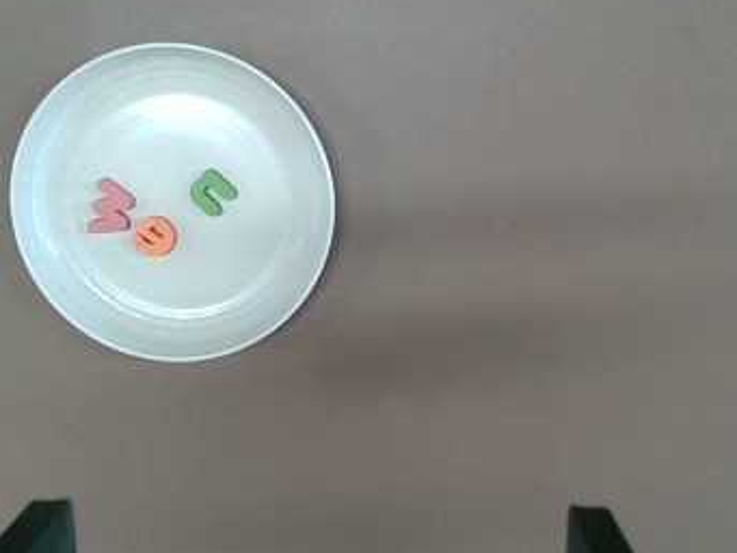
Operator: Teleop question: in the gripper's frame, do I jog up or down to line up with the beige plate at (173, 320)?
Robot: down
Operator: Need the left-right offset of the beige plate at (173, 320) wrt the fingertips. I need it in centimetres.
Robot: left 12.2 centimetres
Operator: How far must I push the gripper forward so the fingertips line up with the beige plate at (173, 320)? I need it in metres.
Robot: 0.377 metres
